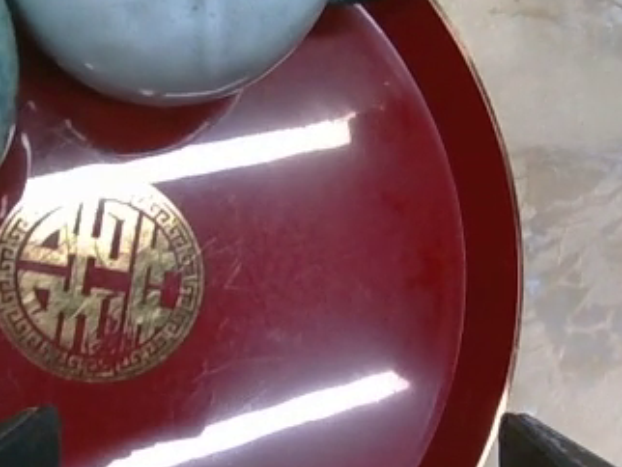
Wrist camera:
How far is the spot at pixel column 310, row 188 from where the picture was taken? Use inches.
approximately 11.0 inches
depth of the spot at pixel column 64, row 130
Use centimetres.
approximately 25.4 centimetres
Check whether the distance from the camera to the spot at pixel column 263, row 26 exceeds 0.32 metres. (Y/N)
N
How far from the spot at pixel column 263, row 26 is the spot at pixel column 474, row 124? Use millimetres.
approximately 114 millimetres
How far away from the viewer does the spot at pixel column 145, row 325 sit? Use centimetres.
approximately 25.7 centimetres
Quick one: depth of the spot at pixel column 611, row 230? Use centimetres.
approximately 32.8 centimetres
